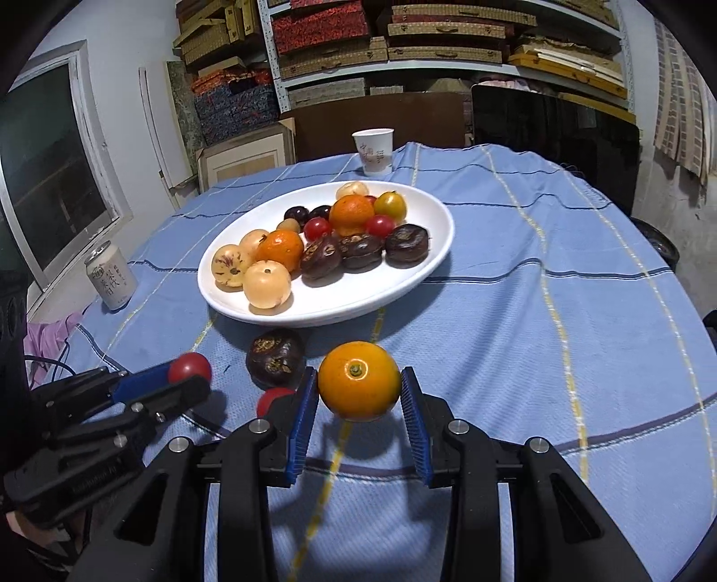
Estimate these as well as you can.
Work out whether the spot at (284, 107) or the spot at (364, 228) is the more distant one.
The spot at (284, 107).
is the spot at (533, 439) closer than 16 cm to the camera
Yes.
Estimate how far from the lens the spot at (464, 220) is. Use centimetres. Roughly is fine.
31 cm.
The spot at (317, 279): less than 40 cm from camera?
Yes.
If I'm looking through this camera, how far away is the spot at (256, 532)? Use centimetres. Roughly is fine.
4 cm.
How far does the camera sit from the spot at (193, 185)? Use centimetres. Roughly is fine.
135 cm.
